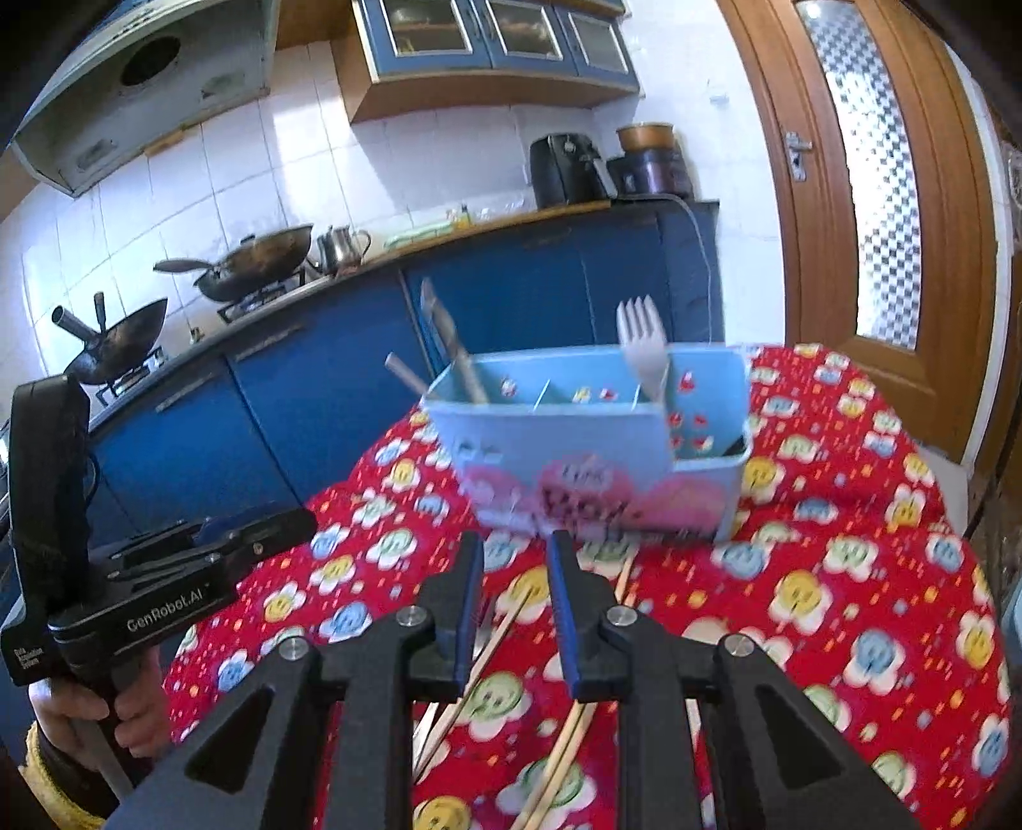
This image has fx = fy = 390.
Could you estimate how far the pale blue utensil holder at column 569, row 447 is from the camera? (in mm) 206
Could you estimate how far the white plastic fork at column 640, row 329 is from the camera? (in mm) 215
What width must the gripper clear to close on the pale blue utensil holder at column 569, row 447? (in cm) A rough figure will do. 12
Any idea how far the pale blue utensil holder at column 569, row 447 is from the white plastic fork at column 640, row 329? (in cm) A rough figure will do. 8
